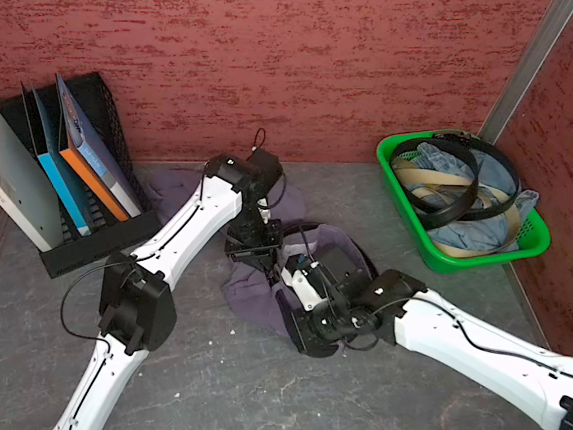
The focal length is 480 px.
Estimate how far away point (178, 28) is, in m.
0.967
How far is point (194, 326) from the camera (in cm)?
95.3
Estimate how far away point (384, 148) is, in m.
1.149
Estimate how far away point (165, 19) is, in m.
0.957
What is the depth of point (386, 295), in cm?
58.3
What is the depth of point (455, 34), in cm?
98.7
